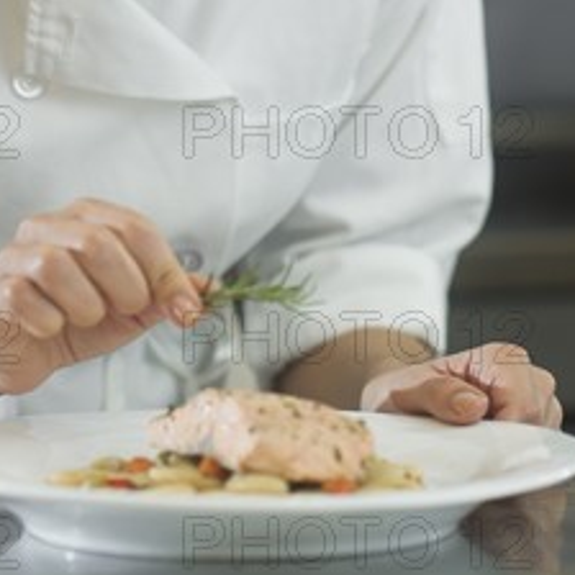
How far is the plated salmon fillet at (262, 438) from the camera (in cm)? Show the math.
Opposite edges: (162, 417), (373, 457)
Physical size ≈ 8.7 cm
Size in the image = √((373 - 162)² + (457 - 417)²) = 215 px
Focal length ≈ 3990 px
Distance = focal length × physical size / size in the image = 3990 × 8.7 / 215 = 161.5 cm
